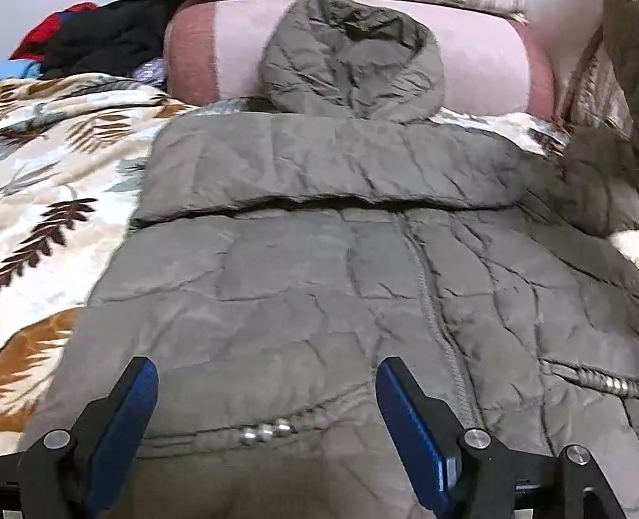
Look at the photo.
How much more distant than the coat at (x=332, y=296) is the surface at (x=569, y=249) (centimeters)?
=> 6.6 cm.
